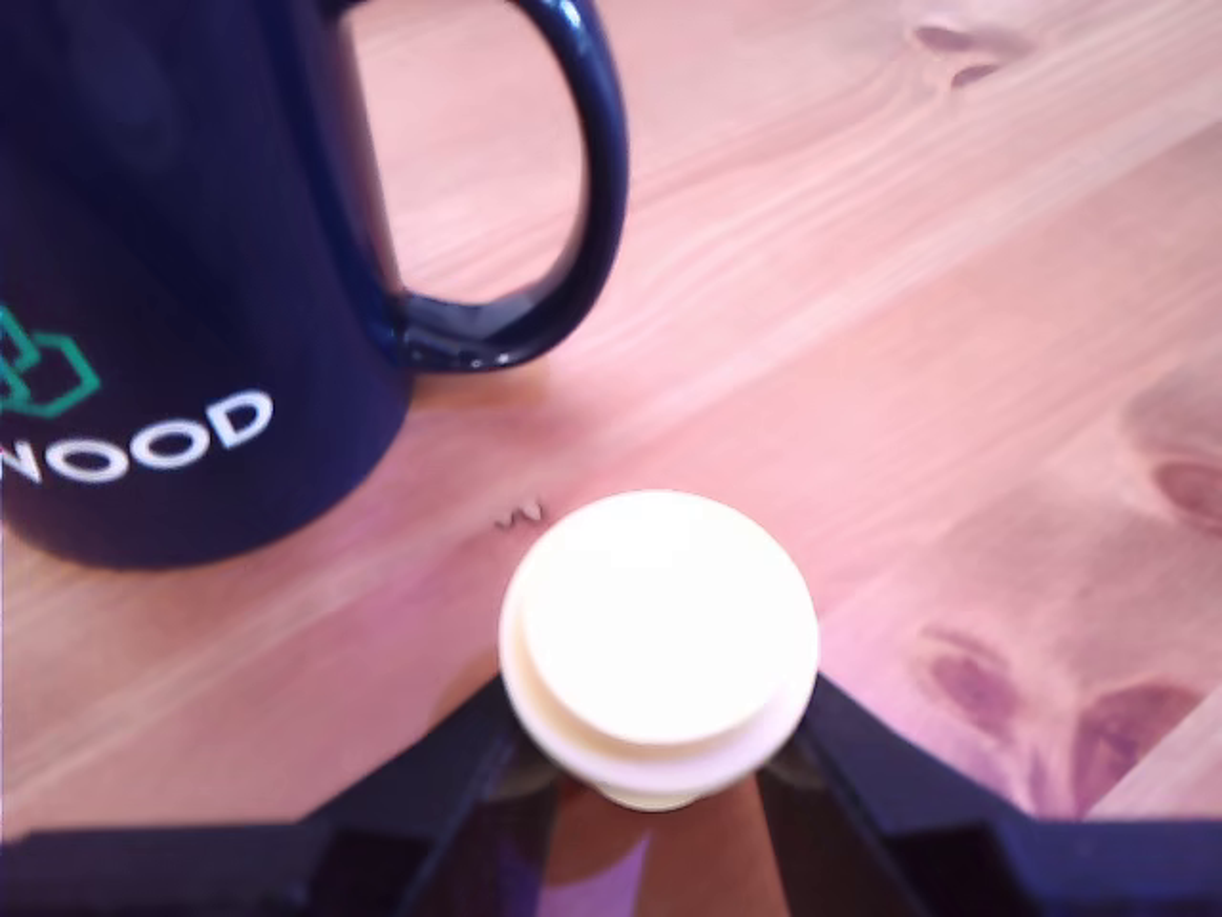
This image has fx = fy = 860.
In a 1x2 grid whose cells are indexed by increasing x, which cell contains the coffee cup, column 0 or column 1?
Column 0.

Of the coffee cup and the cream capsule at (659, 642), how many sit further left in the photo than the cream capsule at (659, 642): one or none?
One.

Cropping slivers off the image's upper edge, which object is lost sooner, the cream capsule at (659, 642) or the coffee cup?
The coffee cup.

